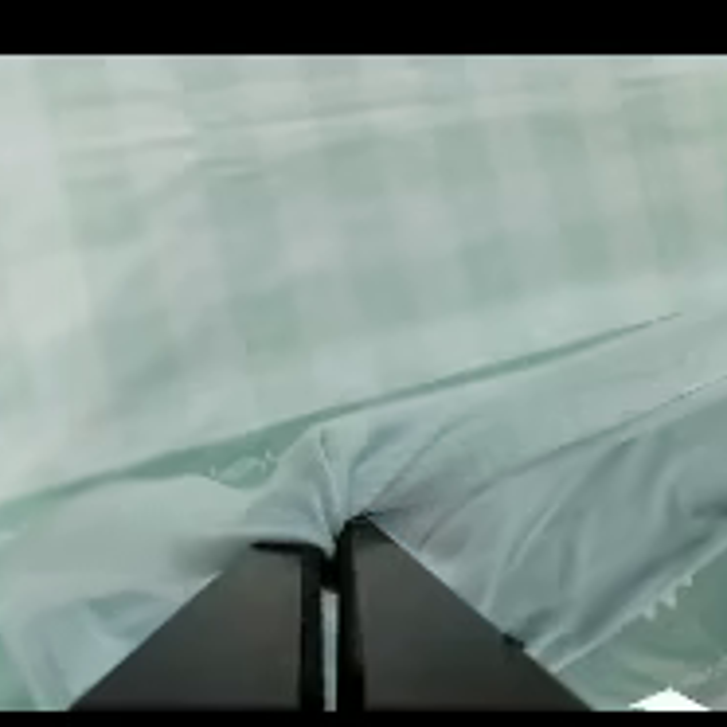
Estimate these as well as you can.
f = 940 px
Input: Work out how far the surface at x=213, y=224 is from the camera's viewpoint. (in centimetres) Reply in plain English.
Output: The surface at x=213, y=224 has a depth from the camera of 52.0 centimetres.
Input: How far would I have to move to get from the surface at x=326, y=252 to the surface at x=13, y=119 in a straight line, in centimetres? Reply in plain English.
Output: The surface at x=13, y=119 lies at a distance from the surface at x=326, y=252 of about 18.1 centimetres.
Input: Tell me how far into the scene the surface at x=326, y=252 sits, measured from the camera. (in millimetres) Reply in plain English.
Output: The camera sees the surface at x=326, y=252 at a depth of 546 millimetres.
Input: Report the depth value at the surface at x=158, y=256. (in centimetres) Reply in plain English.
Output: Relative to the camera, the surface at x=158, y=256 sits at a depth of 50.5 centimetres.
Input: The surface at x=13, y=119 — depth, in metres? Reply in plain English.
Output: The distance between the lens and the surface at x=13, y=119 is 0.484 metres.
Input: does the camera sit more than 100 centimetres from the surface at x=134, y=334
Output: No
